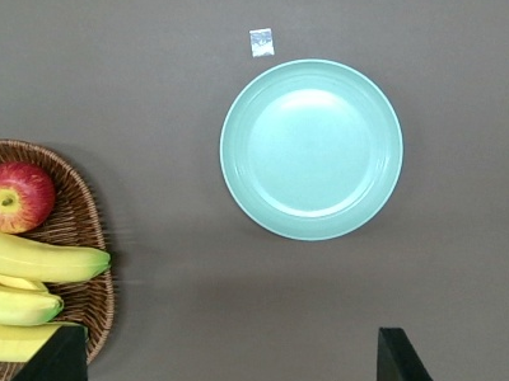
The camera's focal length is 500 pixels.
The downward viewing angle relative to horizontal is 82 degrees.
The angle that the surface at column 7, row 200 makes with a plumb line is 75 degrees.
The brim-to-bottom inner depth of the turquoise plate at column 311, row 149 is 1.6cm.
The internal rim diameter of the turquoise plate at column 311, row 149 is 18.3cm.
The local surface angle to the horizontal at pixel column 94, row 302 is 30 degrees.
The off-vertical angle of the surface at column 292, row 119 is 88 degrees.
